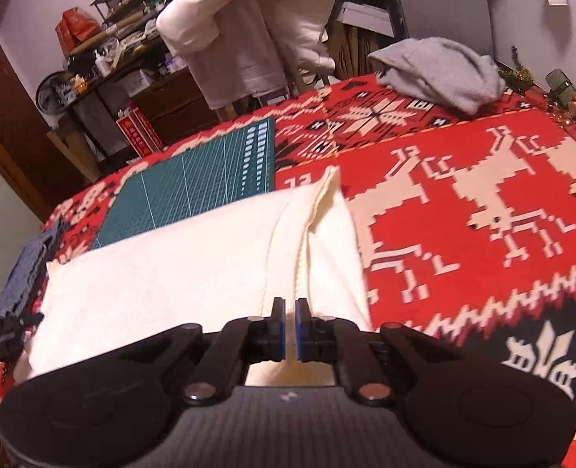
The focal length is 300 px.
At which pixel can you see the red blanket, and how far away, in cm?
[479,209], 19.8 cm

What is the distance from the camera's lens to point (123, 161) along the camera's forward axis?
2.09 metres

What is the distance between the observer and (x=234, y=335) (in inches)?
3.46

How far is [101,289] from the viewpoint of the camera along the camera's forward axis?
0.28 m

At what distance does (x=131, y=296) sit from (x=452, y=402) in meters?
0.28

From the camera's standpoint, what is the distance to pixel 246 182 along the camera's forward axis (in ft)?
1.09

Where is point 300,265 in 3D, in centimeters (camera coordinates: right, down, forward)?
(0.8, 2.1, 20.3)

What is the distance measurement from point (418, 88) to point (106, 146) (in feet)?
8.44

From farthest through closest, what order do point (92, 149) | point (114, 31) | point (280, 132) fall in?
point (92, 149) > point (114, 31) > point (280, 132)

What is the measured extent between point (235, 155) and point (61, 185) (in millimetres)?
2371

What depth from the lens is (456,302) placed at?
162 mm

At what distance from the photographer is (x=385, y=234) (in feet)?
0.71

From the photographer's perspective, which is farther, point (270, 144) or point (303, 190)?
point (270, 144)

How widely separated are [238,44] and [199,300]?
787mm

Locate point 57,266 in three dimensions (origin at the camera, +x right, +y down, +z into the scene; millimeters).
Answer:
(-347, 49, 349)

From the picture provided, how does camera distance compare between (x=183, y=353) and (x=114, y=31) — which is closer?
(x=183, y=353)

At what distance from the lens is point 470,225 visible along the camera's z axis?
0.19 metres

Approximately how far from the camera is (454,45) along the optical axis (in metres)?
0.27
